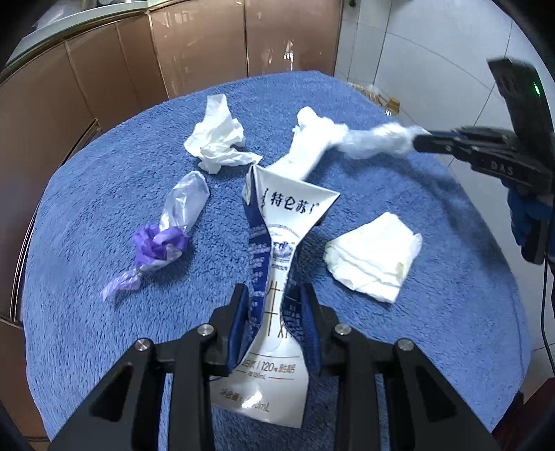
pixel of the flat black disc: Flat black disc not visible
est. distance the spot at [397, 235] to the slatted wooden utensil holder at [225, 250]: Can't see any slatted wooden utensil holder
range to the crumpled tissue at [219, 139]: 6.8 inches
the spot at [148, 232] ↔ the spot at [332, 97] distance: 12.5 inches
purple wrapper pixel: [163, 232]
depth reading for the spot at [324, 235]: 6.4 inches
